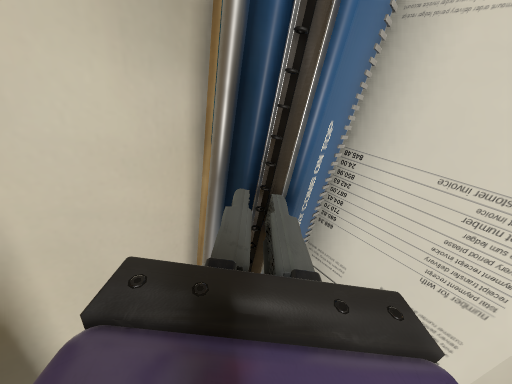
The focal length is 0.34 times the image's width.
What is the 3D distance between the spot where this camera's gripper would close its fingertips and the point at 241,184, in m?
0.034

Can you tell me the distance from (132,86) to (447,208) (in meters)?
0.429

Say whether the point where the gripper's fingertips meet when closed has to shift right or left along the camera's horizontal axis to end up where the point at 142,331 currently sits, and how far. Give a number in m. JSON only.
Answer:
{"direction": "left", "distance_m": 0.028}

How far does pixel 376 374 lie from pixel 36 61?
1.374 feet

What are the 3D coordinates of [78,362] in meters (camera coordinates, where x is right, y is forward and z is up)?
(-0.034, 0.037, -0.033)

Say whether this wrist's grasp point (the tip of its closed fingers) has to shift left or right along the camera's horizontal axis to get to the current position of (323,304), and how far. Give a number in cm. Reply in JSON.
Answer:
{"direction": "right", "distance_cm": 1.9}

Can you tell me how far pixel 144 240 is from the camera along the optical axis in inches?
17.94

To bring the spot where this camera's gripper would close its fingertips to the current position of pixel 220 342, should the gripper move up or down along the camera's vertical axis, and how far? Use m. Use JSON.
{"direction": "down", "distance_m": 0.023}

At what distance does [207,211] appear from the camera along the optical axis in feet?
0.637

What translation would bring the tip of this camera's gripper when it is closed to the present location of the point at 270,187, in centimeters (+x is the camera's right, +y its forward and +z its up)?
(1.1, 1.1, 1.6)

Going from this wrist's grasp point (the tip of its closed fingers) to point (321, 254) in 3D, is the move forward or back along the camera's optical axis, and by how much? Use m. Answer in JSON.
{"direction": "forward", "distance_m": 0.072}

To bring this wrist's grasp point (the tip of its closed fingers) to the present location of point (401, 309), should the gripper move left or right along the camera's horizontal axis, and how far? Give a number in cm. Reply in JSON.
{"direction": "right", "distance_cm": 4.6}

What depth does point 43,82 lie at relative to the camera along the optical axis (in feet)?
0.833

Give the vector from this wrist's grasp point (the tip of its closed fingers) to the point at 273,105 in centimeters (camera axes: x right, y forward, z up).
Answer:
(1.2, -0.8, 7.7)

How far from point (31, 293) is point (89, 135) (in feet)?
1.021

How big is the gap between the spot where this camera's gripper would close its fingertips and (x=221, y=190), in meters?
0.046

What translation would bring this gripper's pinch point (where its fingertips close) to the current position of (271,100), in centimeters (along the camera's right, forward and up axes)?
(1.1, -0.3, 8.3)

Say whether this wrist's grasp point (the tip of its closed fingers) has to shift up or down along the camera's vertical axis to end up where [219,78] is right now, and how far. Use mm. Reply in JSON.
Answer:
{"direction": "up", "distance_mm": 96}

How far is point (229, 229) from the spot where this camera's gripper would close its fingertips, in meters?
0.057

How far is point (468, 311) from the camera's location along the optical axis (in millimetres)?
142
